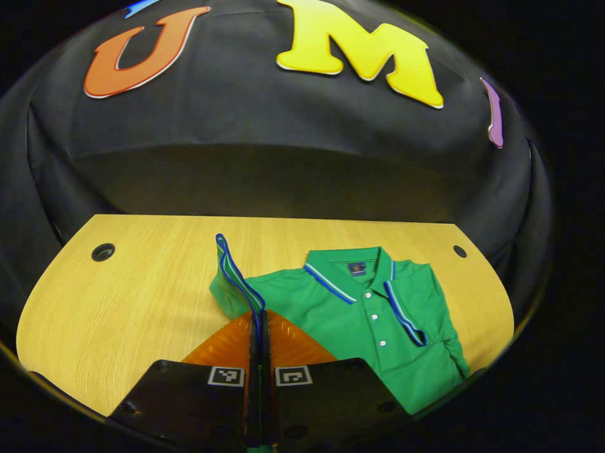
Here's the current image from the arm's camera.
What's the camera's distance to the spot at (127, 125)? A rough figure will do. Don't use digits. Twenty-three centimetres
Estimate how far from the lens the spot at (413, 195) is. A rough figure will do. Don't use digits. Forty-six centimetres
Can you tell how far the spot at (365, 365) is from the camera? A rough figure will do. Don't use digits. Seven centimetres
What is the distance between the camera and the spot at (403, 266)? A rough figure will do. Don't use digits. Thirty-six centimetres
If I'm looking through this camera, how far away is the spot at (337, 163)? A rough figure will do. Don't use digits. Thirty-seven centimetres
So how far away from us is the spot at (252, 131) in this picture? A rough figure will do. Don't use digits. Thirty-one centimetres
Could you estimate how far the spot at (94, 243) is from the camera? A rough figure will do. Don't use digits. Twenty-six centimetres
